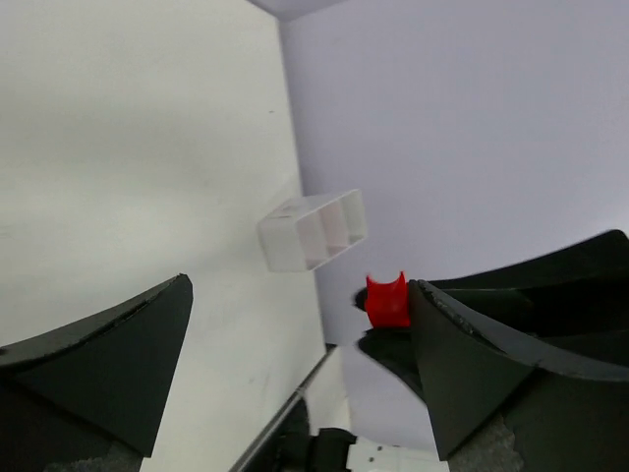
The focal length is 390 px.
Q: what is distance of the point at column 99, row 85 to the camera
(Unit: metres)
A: about 0.389m
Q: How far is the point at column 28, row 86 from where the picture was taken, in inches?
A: about 12.9in
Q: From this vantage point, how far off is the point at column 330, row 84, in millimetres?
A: about 761mm
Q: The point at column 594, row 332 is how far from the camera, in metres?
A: about 0.150m
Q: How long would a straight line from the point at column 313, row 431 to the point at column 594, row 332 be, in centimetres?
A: about 69.9cm
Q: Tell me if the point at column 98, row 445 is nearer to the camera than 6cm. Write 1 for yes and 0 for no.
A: 0
